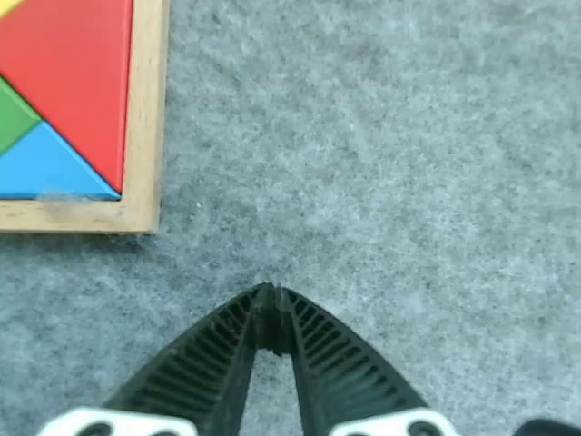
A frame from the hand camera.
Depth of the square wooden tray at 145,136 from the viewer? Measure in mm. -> around 130 millimeters
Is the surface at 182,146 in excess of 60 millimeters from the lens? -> yes
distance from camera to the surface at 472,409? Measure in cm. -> around 13.5 centimeters
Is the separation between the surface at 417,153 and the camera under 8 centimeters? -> no
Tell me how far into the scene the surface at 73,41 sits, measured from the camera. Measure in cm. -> around 13.0 centimeters
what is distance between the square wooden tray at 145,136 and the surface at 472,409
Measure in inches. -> around 5.4 inches
